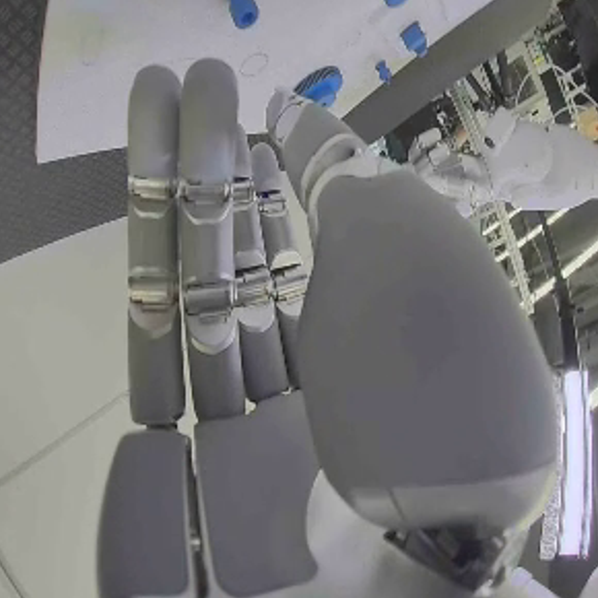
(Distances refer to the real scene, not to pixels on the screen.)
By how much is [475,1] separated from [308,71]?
8.72 inches

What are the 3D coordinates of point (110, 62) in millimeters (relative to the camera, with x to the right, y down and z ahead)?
(-113, -98, 114)

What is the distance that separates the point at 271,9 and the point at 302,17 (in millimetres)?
30

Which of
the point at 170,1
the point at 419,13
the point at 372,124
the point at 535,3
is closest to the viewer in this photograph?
the point at 170,1

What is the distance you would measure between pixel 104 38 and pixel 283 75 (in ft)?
0.528

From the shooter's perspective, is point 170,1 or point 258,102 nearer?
point 170,1

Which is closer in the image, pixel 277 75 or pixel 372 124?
pixel 277 75

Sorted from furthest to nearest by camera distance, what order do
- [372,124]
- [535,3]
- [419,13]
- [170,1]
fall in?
[372,124]
[535,3]
[419,13]
[170,1]

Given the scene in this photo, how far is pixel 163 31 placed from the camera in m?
0.116

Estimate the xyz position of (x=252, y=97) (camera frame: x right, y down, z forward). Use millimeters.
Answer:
(-47, -147, 228)

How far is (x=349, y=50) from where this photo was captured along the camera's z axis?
0.727ft

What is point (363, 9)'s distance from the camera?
6.53 inches

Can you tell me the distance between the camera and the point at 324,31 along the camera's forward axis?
0.180 metres

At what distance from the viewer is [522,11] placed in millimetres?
265

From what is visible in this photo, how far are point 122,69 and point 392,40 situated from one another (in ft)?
0.840

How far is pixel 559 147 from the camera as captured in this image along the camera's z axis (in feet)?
0.835

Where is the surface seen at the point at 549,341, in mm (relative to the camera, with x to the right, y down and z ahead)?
(2308, 461, 1967)

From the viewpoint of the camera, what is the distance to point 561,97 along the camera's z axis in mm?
1640

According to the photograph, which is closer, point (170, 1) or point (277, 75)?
point (170, 1)

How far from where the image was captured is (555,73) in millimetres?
1549

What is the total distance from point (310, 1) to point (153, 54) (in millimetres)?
108

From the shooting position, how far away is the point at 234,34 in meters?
0.142

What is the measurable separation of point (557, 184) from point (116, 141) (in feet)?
1.728
